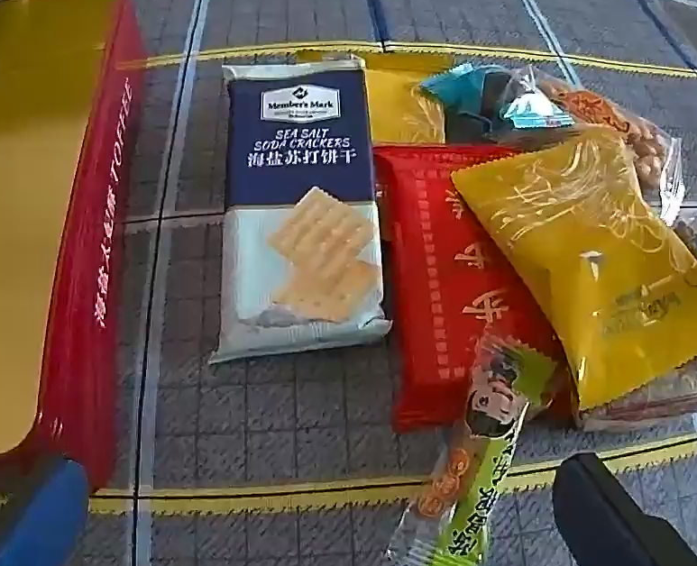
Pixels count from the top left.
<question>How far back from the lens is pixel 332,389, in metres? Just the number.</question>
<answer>0.178</answer>
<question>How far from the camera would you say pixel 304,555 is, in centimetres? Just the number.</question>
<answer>15.0</answer>
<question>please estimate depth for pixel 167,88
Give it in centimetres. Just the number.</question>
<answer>25.0</answer>
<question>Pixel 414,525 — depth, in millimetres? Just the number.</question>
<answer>151</answer>
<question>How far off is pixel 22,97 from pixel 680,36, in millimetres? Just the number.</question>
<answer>417</answer>
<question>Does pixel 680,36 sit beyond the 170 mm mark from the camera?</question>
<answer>yes</answer>
